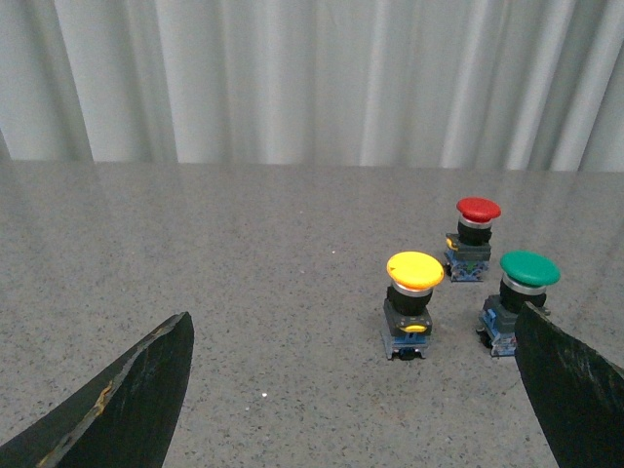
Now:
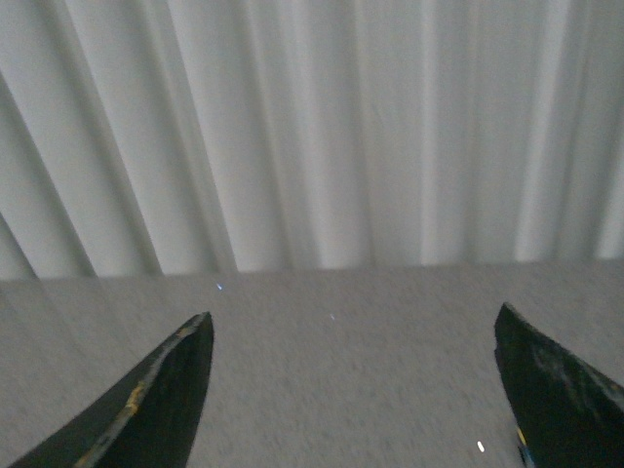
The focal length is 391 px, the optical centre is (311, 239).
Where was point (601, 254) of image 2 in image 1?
[509, 165]
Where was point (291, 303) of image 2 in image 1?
[234, 185]
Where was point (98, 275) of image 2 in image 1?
[13, 158]
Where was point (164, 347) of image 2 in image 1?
on the gripper
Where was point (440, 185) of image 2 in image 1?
[384, 85]
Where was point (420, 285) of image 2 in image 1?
[359, 178]
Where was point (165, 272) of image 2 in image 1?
[95, 158]
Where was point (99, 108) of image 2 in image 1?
out of view
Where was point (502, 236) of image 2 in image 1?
[432, 143]
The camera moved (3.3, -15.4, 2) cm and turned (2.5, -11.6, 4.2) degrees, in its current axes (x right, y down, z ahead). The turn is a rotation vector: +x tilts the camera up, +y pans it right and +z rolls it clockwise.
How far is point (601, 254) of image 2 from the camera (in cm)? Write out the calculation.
Match in image 1: (509, 165)
Lens distortion: small
Without the rotation = (509, 165) rotated by (-2.5, 11.6, -4.2) degrees = (612, 155)
Parallax in y = 155 - 254 = -99 px
Pixels from centre = 155 - 239 = -84 px
Depth = (focal length * move down - pixels from centre * move ahead) / parallax = (391 * (-15.4) - (-84) * 2) / (-99) = (-6021.4 - (-168)) / (-99) = -5853.4 / (-99) = 59.1 cm
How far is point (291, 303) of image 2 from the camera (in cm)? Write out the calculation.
Match in image 1: (234, 185)
Lens distortion: small
Without the rotation = (234, 185) rotated by (-2.5, 11.6, -4.2) degrees = (311, 206)
Parallax in y = 206 - 303 = -97 px
Pixels from centre = 206 - 239 = -33 px
Depth = (focal length * move down - pixels from centre * move ahead) / parallax = (391 * (-15.4) - (-33) * 2) / (-97) = (-6021.4 - (-66)) / (-97) = -5955.4 / (-97) = 61.4 cm
